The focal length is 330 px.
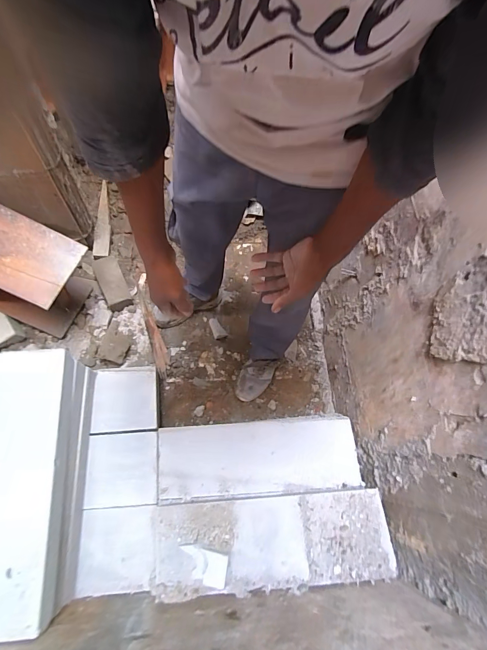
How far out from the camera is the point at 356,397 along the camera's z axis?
1021 millimetres

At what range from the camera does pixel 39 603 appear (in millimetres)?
599

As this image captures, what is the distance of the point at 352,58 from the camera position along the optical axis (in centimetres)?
25.2

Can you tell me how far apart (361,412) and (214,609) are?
62.0 cm

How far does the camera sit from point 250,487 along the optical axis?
0.923 metres

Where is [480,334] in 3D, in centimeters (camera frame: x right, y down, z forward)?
(39.0, 1.7, 58.1)

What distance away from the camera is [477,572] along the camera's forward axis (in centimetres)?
59.7

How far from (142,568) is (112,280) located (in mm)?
884

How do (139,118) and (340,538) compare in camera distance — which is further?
(340,538)

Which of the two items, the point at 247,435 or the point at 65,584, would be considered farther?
the point at 247,435

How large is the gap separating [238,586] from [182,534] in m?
0.175

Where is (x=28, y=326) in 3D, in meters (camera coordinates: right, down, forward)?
(-0.797, 0.008, 1.153)

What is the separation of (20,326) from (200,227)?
843mm

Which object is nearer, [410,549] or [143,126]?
[143,126]

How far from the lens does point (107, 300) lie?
114.6cm

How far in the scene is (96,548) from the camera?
0.819m

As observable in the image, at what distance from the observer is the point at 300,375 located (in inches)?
48.46

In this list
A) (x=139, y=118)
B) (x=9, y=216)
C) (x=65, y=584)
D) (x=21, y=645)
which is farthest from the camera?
(x=9, y=216)

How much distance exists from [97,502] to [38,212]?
90.2cm

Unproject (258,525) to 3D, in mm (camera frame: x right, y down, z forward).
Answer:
(34, 504, 816)

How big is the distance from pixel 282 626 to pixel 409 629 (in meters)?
0.223

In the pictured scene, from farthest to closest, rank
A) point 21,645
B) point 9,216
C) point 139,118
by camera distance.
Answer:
point 9,216
point 21,645
point 139,118

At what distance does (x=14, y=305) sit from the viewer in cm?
107.4
